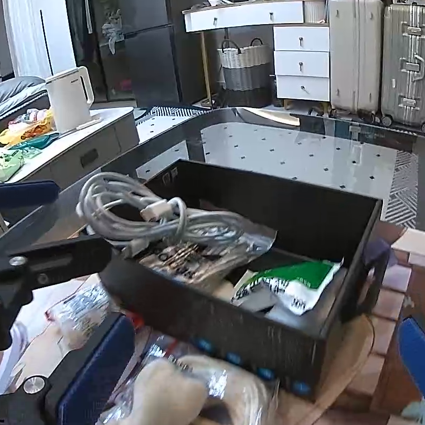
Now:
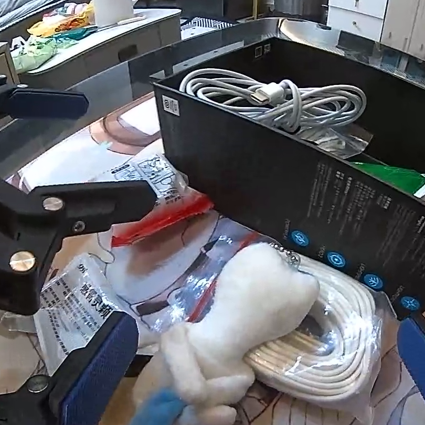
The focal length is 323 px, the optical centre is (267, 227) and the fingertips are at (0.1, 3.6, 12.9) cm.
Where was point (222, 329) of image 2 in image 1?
[138, 423]
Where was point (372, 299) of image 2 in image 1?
[264, 388]
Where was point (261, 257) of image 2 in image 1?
[159, 370]
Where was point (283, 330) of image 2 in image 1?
[184, 421]
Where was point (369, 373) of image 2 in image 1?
out of view
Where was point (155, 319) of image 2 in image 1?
[107, 415]
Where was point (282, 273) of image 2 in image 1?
[174, 380]
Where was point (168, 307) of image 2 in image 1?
[114, 406]
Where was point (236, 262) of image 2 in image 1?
[142, 374]
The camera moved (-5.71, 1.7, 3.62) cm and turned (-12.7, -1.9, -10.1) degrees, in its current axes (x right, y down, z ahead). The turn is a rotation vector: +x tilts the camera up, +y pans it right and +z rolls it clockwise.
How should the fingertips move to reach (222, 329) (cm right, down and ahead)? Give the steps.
Same point in image 1: (138, 423)
Lens distortion: too large to triangulate
Depth ≈ 11.5 cm
Right of the camera ≈ -1.7 cm
Down from the camera ≈ 3.8 cm
Offset = (right, down, depth) − fingertips = (-1.7, 3.8, 11.5) − (0.1, 3.6, 12.9) = (-1.8, 0.2, -1.4) cm
Between the fingers? yes
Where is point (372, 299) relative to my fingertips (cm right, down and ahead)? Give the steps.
Same point in image 1: (264, 388)
Lens distortion: too large to triangulate
Depth ≈ 13.6 cm
Right of the camera ≈ 4.7 cm
Down from the camera ≈ 3.2 cm
Offset = (right, down, depth) − fingertips = (4.7, 3.2, 13.6) − (0.1, 3.6, 12.9) = (4.6, -0.4, 0.7) cm
Between the fingers? maybe
